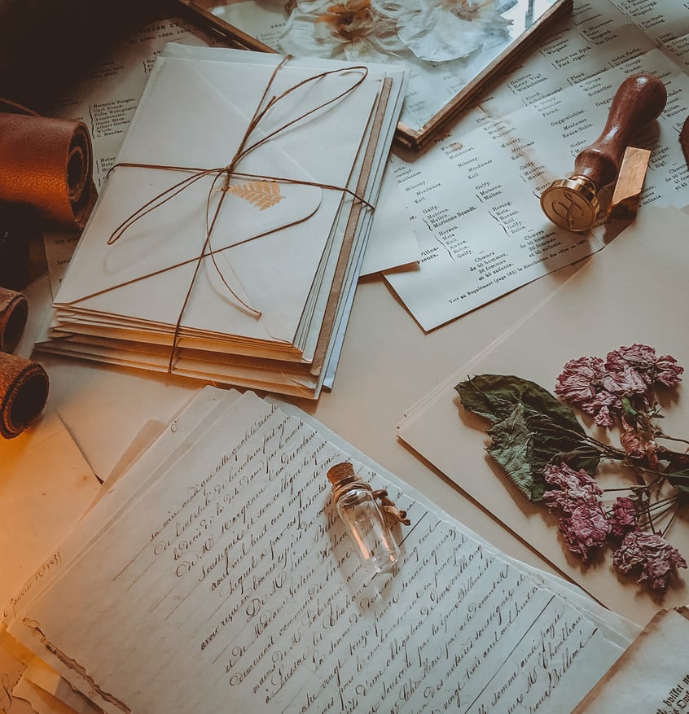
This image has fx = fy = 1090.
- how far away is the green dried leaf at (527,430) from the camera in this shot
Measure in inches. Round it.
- I'd say 18 inches.
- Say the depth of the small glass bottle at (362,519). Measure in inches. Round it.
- That's 17 inches.
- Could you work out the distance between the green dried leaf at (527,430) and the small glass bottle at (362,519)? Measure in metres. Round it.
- roughly 0.08 metres
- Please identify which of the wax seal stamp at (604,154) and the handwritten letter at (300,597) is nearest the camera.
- The handwritten letter is nearer.
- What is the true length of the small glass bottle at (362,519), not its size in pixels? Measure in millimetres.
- It's 47 millimetres long.
